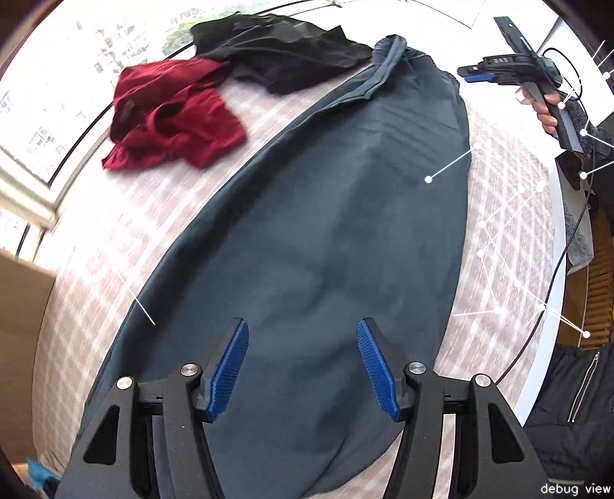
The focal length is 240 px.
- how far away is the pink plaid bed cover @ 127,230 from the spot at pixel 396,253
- 274 millimetres.
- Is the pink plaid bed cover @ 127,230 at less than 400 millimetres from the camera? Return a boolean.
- True
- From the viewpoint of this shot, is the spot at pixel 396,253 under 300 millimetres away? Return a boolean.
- True
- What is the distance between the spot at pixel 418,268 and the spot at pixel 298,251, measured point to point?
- 104 millimetres.
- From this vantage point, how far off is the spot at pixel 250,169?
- 195 millimetres.
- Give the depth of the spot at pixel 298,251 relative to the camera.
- 186 millimetres.
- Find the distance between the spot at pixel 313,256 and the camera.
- 186 millimetres.
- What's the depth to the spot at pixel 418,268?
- 188 millimetres.
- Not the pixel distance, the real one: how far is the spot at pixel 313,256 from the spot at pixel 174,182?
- 171 millimetres.
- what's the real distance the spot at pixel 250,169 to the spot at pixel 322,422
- 222 millimetres.
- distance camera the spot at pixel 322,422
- 155 millimetres.
